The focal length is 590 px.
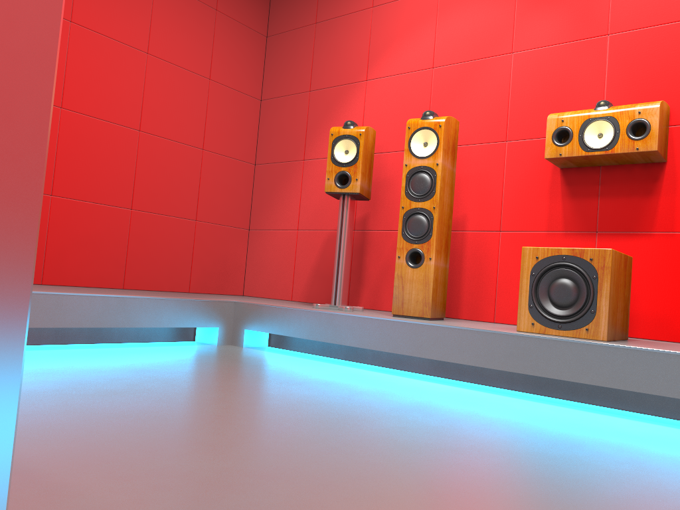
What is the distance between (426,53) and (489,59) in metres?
0.44

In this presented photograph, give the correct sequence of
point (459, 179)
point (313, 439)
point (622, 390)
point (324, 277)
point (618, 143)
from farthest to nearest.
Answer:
point (324, 277) → point (459, 179) → point (618, 143) → point (622, 390) → point (313, 439)

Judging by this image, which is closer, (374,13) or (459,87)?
(459,87)

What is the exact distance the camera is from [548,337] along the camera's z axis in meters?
2.22

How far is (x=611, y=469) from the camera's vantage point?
1.38m

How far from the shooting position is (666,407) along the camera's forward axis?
214cm

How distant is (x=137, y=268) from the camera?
3.73 meters

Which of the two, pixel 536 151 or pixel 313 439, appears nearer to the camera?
pixel 313 439

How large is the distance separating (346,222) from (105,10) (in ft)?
6.35

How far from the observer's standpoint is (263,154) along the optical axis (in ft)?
14.6

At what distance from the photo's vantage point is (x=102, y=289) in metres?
3.30

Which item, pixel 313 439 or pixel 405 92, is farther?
pixel 405 92

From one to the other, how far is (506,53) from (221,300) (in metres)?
2.10

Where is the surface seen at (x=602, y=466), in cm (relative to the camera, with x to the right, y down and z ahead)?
(63, 50, 140)

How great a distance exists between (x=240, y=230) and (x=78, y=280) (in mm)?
1283

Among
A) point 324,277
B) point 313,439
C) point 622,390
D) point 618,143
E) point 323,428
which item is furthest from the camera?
point 324,277

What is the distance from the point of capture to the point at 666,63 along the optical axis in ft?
9.14

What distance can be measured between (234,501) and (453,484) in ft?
1.46

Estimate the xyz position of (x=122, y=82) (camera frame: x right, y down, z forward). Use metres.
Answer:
(-1.33, -1.06, 3.61)

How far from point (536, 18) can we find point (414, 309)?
1738 millimetres

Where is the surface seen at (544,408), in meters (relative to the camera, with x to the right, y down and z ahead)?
(0.73, 0.55, 2.12)

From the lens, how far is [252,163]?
4472 millimetres

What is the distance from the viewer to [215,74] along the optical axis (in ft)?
13.7
